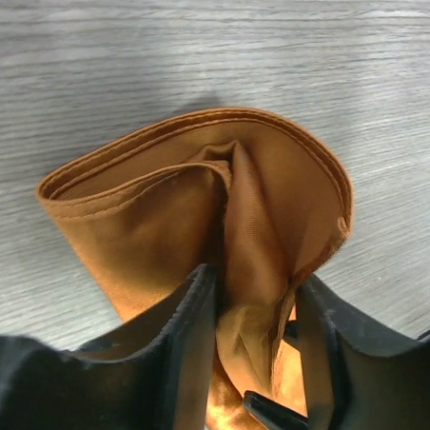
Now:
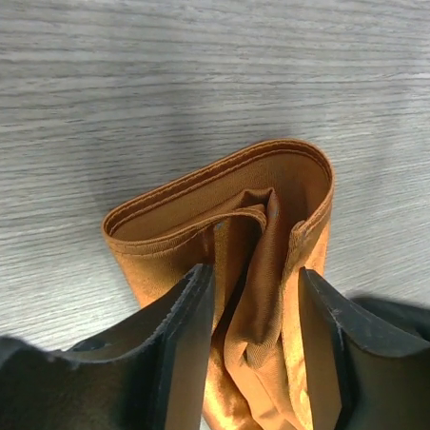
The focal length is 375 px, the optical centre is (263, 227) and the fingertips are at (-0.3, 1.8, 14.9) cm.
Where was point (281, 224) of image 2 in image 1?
[253, 182]
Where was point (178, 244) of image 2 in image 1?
[126, 199]
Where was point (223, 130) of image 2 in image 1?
[172, 77]
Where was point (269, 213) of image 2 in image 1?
[236, 168]
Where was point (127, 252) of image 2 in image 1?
[65, 215]
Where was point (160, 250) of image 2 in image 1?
[102, 209]
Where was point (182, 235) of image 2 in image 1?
[129, 189]
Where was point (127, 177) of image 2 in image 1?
[64, 134]
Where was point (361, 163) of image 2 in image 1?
[339, 116]
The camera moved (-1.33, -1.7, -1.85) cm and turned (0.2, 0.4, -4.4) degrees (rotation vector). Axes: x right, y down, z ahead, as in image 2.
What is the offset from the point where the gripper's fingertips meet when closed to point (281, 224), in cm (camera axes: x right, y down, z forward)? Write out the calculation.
Same point in image 1: (253, 182)
Lens distortion: small
Corrected for the turn = (253, 182) rotated by (-0.2, -0.4, 4.4) degrees = (254, 183)
Parallax in y = 183 - 224 = -41 px
Pixels from centre = 183 - 227 = -44 px
Depth = (focal length * move down - pixels from centre * move ahead) / parallax = (375 * (-1.7) - (-44) * (-1.85)) / (-41) = (-637.5 - 81.4) / (-41) = -718.9 / (-41) = 17.5 cm
Right of the camera = (x - centre x) * depth / focal length = (281 - 263) * 17.5 / 375 = 0.8 cm
Down from the camera = (y - centre y) * depth / focal length = (224 - 227) * 17.5 / 375 = -0.1 cm
From the fingertips = (right, down, depth) - fingertips = (0.8, -0.1, 17.5) - (-0.3, 1.8, 14.9) = (1.1, -1.9, 2.6) cm
Between the fingers? no
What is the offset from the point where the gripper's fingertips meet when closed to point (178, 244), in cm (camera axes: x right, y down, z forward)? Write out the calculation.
Same point in image 1: (126, 199)
Lens distortion: small
Corrected for the turn = (126, 199) rotated by (-0.2, -0.4, 4.4) degrees = (126, 190)
Parallax in y = 190 - 244 = -54 px
Pixels from centre = 190 - 227 = -37 px
Depth = (focal length * move down - pixels from centre * move ahead) / parallax = (375 * (-1.7) - (-37) * (-1.85)) / (-54) = (-637.5 - 68.45) / (-54) = -705.95 / (-54) = 13.1 cm
Right of the camera = (x - centre x) * depth / focal length = (178 - 263) * 13.1 / 375 = -3.0 cm
Down from the camera = (y - centre y) * depth / focal length = (244 - 227) * 13.1 / 375 = 0.6 cm
From the fingertips = (right, down, depth) - fingertips = (-3.0, 0.6, 13.1) - (-0.3, 1.8, 14.9) = (-2.7, -1.2, -1.8) cm
Between the fingers? no
